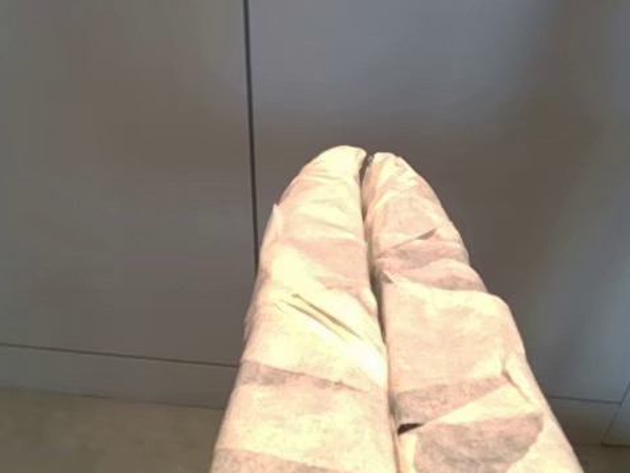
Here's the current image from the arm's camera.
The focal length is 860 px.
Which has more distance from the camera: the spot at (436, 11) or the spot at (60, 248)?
I'd go with the spot at (60, 248).

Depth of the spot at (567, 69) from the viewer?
77 centimetres, roughly.

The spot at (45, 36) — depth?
Somewhere near 79 centimetres.

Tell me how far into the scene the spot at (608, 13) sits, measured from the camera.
Its depth is about 73 centimetres.

